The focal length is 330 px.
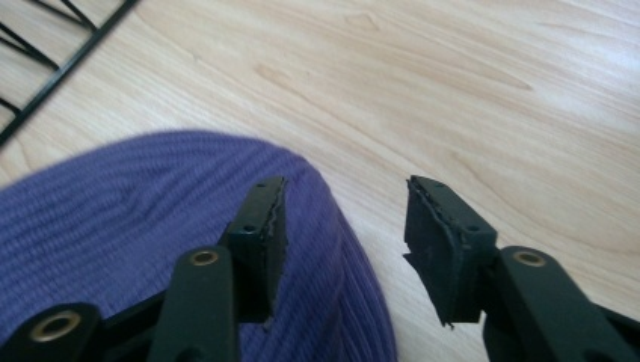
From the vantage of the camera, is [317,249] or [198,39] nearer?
[317,249]

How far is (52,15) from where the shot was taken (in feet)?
0.651

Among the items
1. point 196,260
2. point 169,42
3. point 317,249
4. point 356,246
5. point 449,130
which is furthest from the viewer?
point 169,42

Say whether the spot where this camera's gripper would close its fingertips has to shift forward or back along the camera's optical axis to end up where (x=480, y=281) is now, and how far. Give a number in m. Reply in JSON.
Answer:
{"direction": "back", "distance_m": 0.040}

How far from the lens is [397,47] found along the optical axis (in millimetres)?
187

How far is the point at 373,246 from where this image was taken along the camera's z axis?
0.498ft

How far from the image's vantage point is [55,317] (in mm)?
55

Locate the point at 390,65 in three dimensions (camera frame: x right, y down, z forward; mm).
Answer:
(40, -65, 184)

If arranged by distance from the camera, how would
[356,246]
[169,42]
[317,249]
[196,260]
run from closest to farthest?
[196,260], [317,249], [356,246], [169,42]

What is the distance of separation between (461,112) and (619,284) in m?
0.105

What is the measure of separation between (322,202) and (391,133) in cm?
5.6

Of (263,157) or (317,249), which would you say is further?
(263,157)

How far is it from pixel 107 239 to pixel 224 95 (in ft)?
0.297

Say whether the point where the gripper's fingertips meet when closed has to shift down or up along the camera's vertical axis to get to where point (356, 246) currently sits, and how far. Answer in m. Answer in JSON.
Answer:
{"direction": "down", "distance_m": 0.024}

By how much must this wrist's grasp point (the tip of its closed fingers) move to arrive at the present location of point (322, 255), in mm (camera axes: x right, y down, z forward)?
(-8, 22, 14)

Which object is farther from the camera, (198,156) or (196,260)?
(198,156)

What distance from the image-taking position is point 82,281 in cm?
13.4

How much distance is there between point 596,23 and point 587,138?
0.253ft

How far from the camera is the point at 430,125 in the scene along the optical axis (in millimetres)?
171

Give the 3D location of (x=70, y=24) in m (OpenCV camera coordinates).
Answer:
(-0.150, -0.094, 0.196)

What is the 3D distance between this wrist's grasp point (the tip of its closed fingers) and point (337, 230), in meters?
0.031

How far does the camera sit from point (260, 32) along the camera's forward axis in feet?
0.631

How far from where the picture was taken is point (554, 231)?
15.3cm

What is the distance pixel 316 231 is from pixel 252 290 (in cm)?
6.0

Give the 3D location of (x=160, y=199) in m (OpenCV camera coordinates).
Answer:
(-0.074, 0.009, 0.153)

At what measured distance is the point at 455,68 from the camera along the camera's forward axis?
183 millimetres

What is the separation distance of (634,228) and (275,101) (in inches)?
7.28
